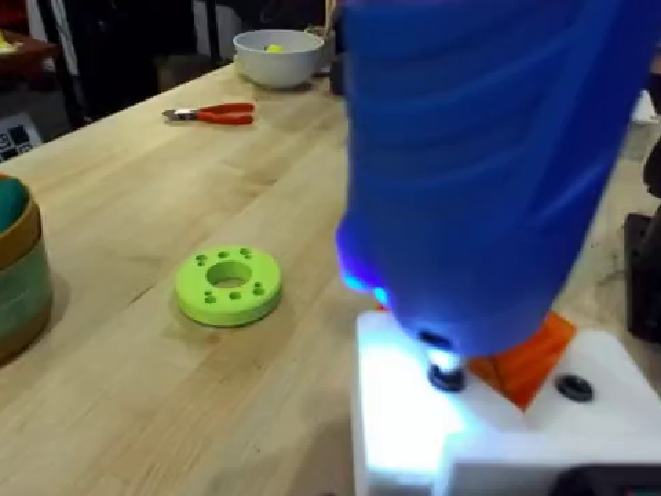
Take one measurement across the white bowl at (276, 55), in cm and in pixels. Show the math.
Actual span ≈ 14.5 cm
Edges: (234, 59), (321, 59)
Apparent span = 321 - 234 = 87 px
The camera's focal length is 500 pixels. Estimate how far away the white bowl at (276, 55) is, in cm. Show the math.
Distance from the camera = focal length * actual span / apparent span = 500 * 14.5 / 87 = 83.3 cm
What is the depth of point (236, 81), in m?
0.891
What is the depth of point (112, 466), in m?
0.302
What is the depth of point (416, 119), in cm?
7.4
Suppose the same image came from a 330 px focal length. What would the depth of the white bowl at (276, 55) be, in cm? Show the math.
Distance from the camera = focal length * actual span / apparent span = 330 * 14.5 / 87 = 55.0 cm
